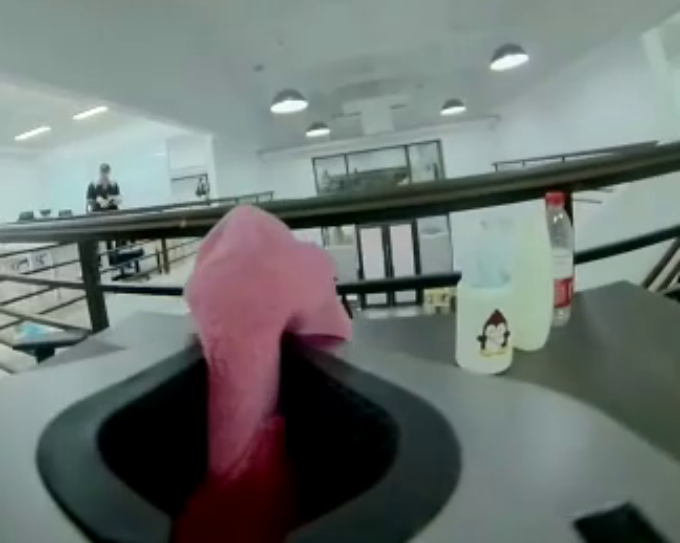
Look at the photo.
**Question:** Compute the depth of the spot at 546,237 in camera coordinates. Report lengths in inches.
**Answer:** 19.0

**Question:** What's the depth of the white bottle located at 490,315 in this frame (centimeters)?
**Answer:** 45.5

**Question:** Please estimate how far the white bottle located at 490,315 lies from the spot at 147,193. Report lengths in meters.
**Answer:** 6.199

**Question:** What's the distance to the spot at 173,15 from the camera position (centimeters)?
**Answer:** 253.4

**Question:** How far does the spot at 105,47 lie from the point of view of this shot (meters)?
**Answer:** 1.953

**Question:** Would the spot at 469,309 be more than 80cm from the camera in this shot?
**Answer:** No.

